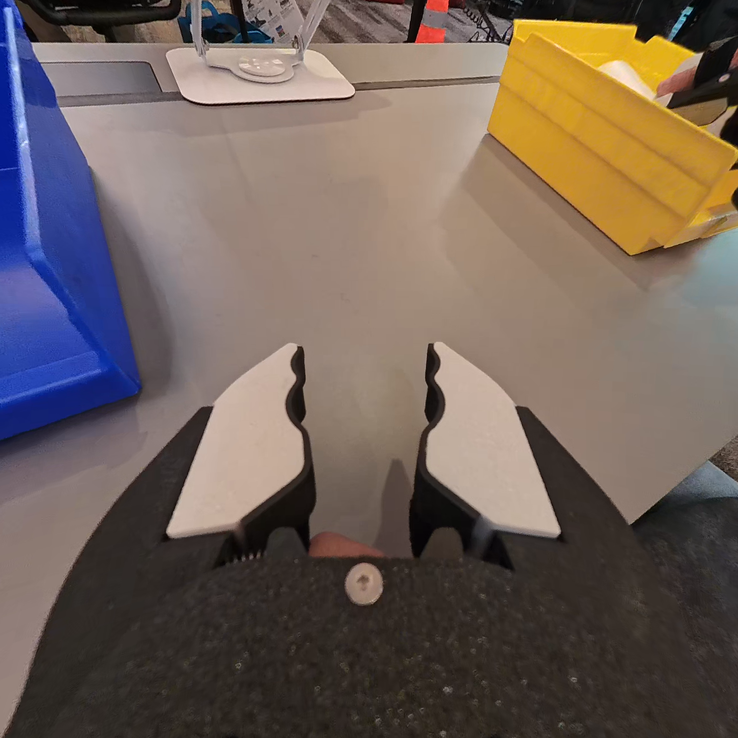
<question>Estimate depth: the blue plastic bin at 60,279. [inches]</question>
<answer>4.4</answer>
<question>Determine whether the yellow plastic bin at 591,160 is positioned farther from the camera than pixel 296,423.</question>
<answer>Yes</answer>
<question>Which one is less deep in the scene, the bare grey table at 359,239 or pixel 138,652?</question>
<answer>pixel 138,652</answer>
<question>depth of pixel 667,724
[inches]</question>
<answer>1.5</answer>
